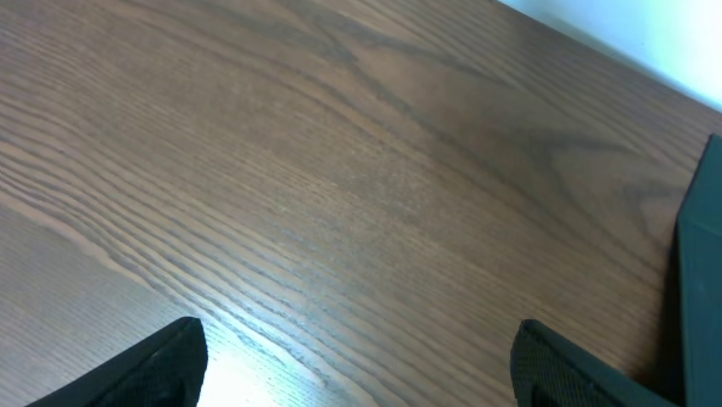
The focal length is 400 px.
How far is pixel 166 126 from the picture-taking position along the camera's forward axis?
0.330m

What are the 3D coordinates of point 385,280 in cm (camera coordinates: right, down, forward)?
(2.0, 6.2, 32.1)

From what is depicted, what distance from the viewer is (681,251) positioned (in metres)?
0.307

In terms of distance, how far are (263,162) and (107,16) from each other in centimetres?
19.3

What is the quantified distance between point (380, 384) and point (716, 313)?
0.248 metres

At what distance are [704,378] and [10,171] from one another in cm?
53.6

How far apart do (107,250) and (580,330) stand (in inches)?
15.35

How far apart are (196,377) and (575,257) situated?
1.033 feet

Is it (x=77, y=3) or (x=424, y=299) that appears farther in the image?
(x=77, y=3)

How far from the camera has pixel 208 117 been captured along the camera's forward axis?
33.1cm

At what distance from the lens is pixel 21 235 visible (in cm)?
32.1

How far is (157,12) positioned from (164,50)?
36mm

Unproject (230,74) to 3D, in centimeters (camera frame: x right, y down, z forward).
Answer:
(-11.2, -11.0, 33.5)

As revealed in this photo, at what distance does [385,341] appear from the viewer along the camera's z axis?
31.6 cm

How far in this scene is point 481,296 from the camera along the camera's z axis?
321mm

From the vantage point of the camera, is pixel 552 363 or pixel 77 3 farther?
pixel 77 3

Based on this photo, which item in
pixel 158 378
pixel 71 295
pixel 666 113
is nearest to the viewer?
pixel 158 378

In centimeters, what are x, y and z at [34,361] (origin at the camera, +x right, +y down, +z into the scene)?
(-26.3, 12.7, 31.2)

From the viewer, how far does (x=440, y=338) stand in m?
0.317

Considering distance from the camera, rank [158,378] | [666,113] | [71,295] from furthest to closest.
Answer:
[666,113] → [71,295] → [158,378]

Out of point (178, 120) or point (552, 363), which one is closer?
point (552, 363)

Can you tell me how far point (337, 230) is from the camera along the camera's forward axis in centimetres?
32.4

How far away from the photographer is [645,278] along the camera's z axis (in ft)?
1.062
